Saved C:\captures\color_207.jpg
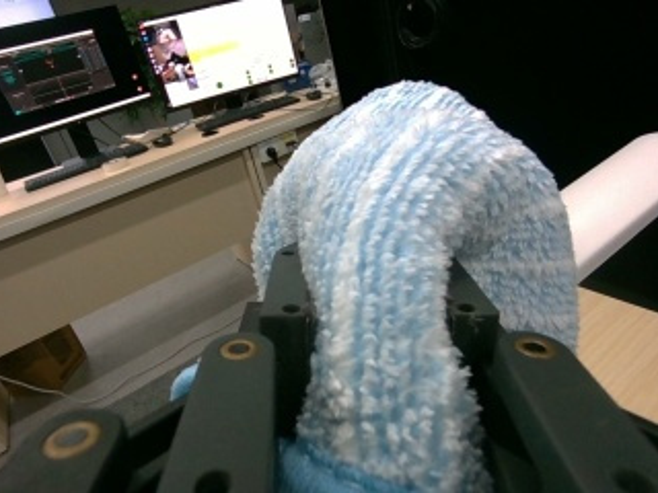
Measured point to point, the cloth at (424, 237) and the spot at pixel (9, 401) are 7 feet apart.
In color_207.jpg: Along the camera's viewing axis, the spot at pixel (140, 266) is 5 feet out.
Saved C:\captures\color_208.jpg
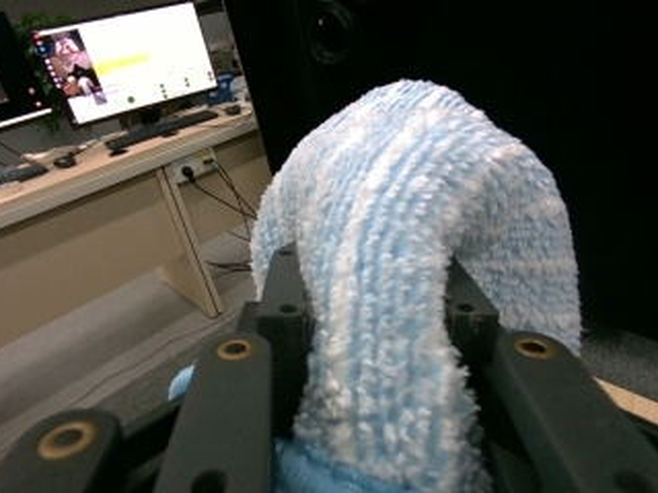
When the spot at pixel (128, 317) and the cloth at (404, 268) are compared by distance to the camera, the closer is the cloth at (404, 268).
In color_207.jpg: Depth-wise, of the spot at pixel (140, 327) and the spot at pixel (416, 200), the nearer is the spot at pixel (416, 200).
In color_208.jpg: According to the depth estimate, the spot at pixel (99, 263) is 5 feet from the camera.
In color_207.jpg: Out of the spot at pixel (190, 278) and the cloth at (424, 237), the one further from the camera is the spot at pixel (190, 278).
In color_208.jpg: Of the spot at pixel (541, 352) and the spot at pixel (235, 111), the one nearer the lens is the spot at pixel (541, 352).
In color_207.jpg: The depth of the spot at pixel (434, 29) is 4 feet.
